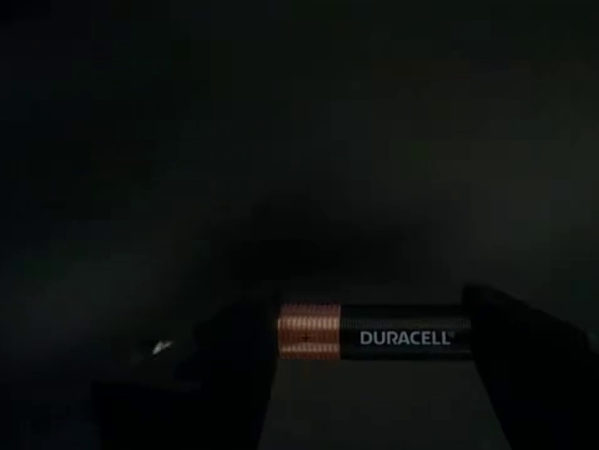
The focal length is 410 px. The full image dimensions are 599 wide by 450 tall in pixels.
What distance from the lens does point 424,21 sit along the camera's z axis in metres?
0.168

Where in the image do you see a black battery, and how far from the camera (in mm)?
[374, 339], 100 mm

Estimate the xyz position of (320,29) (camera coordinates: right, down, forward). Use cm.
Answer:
(0.9, -8.1, 16.7)

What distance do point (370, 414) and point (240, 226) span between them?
10.1 cm

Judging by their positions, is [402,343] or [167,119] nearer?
[402,343]

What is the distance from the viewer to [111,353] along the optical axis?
0.565ft

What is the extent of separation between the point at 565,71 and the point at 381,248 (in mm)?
114

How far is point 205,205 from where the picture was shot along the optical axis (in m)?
0.170

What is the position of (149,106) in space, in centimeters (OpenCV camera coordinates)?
(-6.0, -4.7, 16.8)

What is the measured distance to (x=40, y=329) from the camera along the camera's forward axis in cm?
17.2

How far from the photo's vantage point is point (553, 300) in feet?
0.574

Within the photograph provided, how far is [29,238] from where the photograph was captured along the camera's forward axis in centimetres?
16.9

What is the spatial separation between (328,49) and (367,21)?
0.80 inches

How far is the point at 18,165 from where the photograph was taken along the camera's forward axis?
0.552 ft

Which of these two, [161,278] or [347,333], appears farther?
[161,278]

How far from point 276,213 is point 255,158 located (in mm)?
24

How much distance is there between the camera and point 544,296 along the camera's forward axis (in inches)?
6.87
